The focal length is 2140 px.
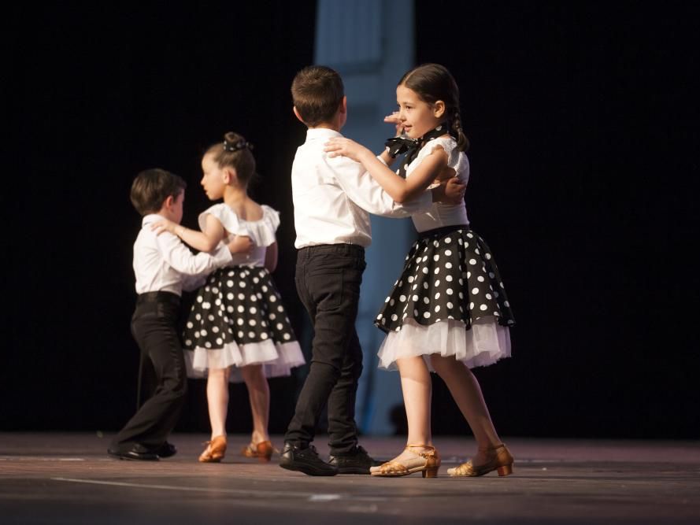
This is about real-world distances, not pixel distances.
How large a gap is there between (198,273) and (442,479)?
2.59 m

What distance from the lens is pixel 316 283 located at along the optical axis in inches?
232

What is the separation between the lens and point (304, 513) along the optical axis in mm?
3650

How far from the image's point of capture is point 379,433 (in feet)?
40.1

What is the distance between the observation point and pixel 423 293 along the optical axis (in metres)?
6.03

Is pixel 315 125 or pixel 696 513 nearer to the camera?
pixel 696 513

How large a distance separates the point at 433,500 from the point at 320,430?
834 cm

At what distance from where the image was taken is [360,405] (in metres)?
12.3

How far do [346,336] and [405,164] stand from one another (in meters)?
0.68

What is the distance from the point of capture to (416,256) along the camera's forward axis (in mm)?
6173

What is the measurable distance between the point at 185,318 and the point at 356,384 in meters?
6.63

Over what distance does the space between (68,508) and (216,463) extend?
338cm

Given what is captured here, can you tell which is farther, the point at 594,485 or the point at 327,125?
the point at 327,125

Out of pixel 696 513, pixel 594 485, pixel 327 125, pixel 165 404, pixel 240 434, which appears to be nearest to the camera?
pixel 696 513

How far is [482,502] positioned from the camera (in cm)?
411

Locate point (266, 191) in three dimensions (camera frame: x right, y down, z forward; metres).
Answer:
(-0.49, -0.42, 12.65)

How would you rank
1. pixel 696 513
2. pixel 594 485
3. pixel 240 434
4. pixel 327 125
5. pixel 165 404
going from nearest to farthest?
pixel 696 513 → pixel 594 485 → pixel 327 125 → pixel 165 404 → pixel 240 434

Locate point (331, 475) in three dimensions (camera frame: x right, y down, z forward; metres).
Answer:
(-0.05, 0.56, 5.65)

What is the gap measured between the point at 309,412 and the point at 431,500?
1439mm

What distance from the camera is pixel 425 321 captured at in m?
5.94

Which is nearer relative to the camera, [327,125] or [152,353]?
[327,125]

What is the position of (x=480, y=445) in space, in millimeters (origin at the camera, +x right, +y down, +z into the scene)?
(370, 519, 6061)

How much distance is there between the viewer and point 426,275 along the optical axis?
6037mm
